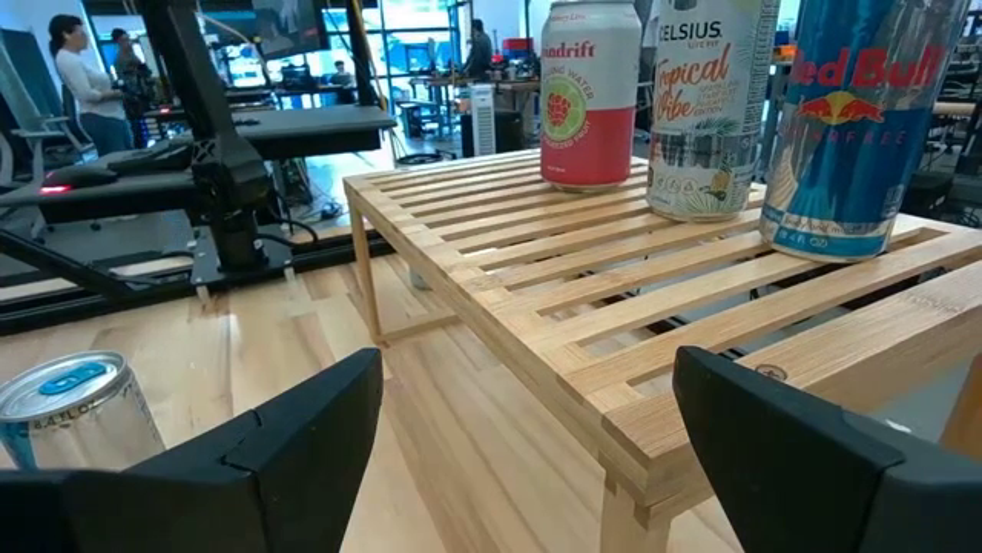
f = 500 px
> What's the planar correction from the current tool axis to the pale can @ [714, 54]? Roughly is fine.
Move 10 cm to the right and 7 cm up.
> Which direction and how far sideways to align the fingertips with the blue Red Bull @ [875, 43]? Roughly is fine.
Should be 13 cm to the right.
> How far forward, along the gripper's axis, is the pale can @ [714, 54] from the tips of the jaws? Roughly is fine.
I'd say 17 cm.
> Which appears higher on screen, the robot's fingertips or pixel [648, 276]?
In the shot, pixel [648, 276] appears higher than the robot's fingertips.
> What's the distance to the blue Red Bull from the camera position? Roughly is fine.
The depth is 18 cm.
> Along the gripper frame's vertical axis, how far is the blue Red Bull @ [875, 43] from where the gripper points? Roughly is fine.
The gripper's vertical error to the blue Red Bull @ [875, 43], expressed in its own frame, is 7 cm up.
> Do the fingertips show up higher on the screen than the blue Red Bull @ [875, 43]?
No.
